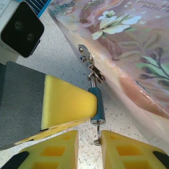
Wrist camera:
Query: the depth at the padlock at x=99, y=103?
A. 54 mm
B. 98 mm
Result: B. 98 mm
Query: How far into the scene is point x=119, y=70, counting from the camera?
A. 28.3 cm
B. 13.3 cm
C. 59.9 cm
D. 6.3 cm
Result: D. 6.3 cm
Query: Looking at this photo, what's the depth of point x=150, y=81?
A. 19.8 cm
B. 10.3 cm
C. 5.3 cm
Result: C. 5.3 cm
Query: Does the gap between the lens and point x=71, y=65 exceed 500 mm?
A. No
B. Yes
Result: A. No
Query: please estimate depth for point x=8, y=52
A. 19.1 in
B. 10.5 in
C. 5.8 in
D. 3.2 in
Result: C. 5.8 in
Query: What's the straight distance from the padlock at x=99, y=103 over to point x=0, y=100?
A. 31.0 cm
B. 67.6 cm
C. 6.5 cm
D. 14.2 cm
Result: C. 6.5 cm
